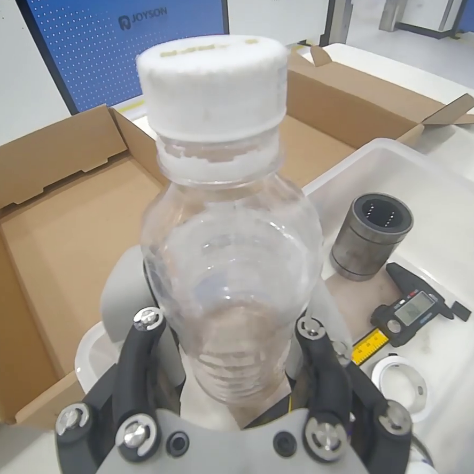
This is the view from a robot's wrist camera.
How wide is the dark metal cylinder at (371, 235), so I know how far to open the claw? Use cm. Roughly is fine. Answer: Around 5 cm
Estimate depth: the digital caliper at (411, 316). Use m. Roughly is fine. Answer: Around 0.22 m
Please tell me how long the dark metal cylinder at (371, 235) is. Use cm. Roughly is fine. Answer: Around 8 cm
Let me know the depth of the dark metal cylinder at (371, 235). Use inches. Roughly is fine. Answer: Around 8 in
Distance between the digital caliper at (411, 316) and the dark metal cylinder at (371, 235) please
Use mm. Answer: Around 81 mm
